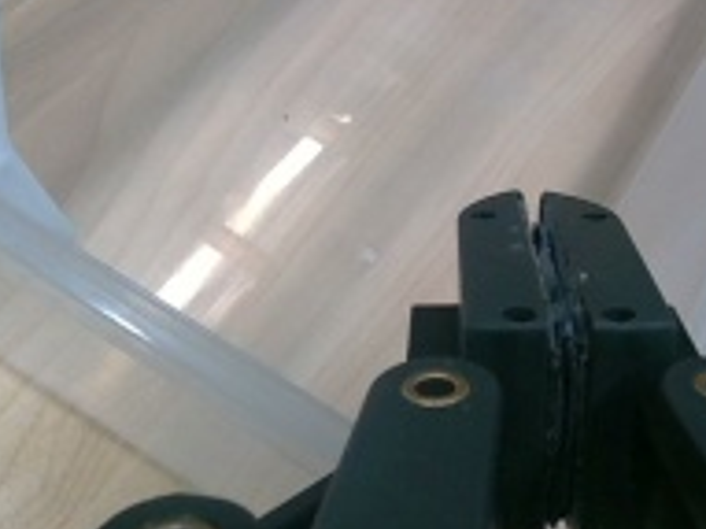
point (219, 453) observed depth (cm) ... 18.4
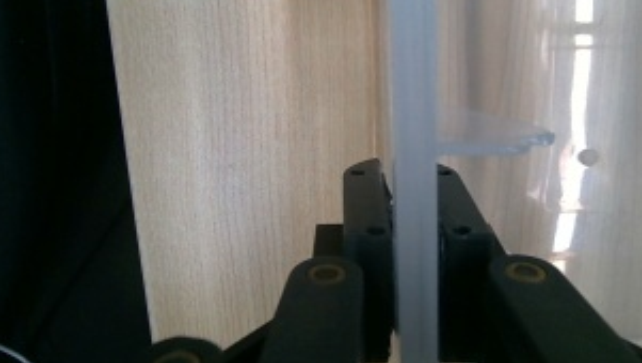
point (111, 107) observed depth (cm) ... 20.6
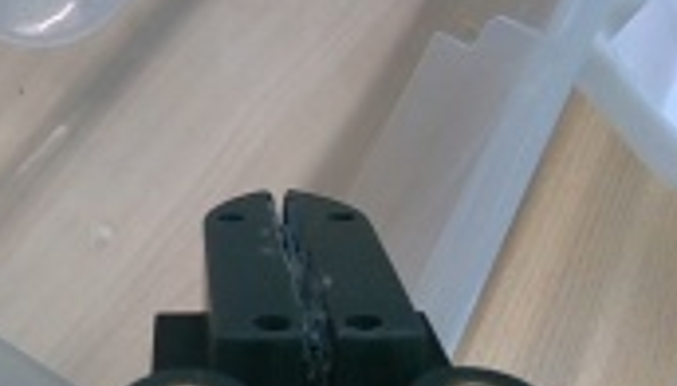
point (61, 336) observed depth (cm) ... 20.2
